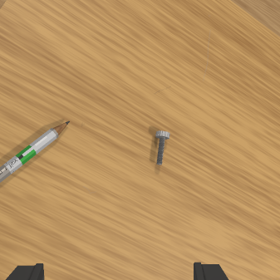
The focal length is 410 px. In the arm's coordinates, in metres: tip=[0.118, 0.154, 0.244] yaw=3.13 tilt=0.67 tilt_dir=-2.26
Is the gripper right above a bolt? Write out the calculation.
Bolt: pixel (161, 145)
Going straight down, the gripper lands at: (25, 239)
Error right in the picture: about 0.106 m
Error up in the picture: about 0.071 m
Picture right, in the arm's axes = (cos(yaw), sin(yaw)) = (cos(3.13), sin(3.13)) = (-1.000, 0.012)
Picture up, in the arm's axes = (-sin(yaw), cos(yaw)) = (-0.012, -1.000)
Move = error right * picture right + error up * picture up = 0.106 * (-1.000, 0.012) + 0.071 * (-0.012, -1.000) = (-0.107, -0.070) m
Target = tip + move = (0.118, 0.154) + (-0.107, -0.070) = (0.011, 0.084) m
Distance to move = sqrt((-0.107)^2 + (-0.070)^2) = 0.128 m
Lined up (within 0.02 m)? 0.128 >= 0.02, so no
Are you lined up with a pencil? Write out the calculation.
Pencil: pixel (16, 162)
Going straight down, the gripper lands at: (25, 239)
Error right in the picture: about -0.012 m
Error up in the picture: about 0.053 m
Picture right, in the arm's axes = (cos(yaw), sin(yaw)) = (cos(3.13), sin(3.13)) = (-1.000, 0.012)
Picture up, in the arm's axes = (-sin(yaw), cos(yaw)) = (-0.012, -1.000)
Move = error right * picture right + error up * picture up = -0.012 * (-1.000, 0.012) + 0.053 * (-0.012, -1.000) = (0.011, -0.053) m
Target = tip + move = (0.118, 0.154) + (0.011, -0.053) = (0.129, 0.101) m
Distance to move = sqrt(0.011^2 + (-0.053)^2) = 0.054 m
Lined up (within 0.02 m)? 0.054 >= 0.02, so no
